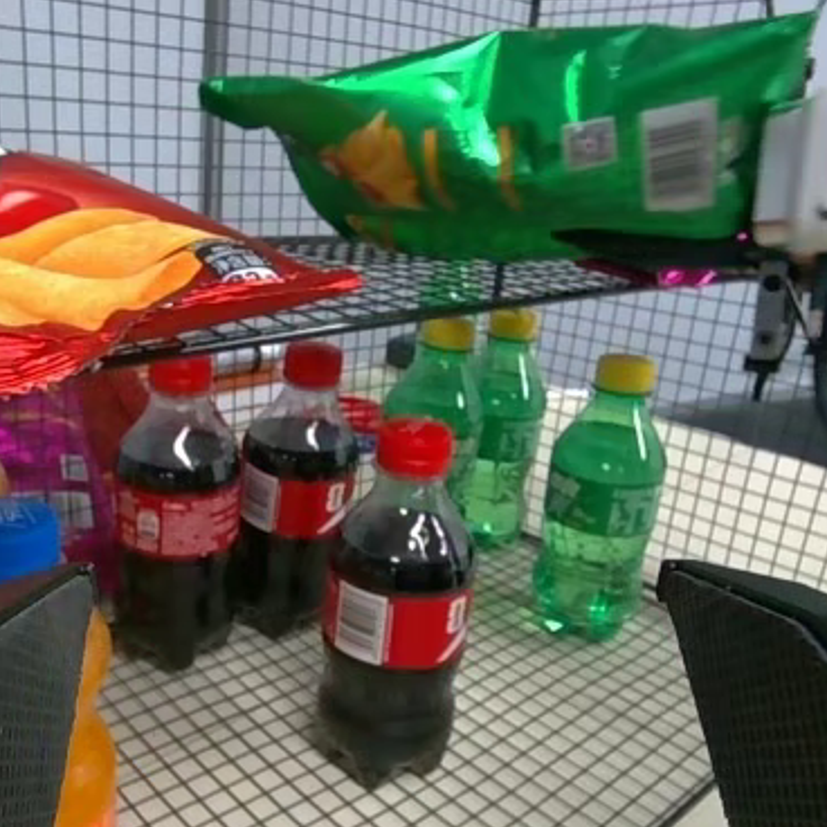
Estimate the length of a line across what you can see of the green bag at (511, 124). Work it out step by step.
Real size ≈ 7.6 cm
Edges: (506, 33), (519, 257)
Size in pixels = √((519 − 506)² + (257 − 33)²) = 224 px
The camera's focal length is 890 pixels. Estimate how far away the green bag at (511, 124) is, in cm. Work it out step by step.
Distance from the camera = focal length × real size / size in pixels = 890 × 7.6 / 224 = 30.2 cm
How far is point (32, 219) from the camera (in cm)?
21.6
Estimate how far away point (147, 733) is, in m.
0.397
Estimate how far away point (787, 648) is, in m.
0.077
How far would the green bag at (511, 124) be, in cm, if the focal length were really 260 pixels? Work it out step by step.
Distance from the camera = focal length × real size / size in pixels = 260 × 7.6 / 224 = 8.8 cm
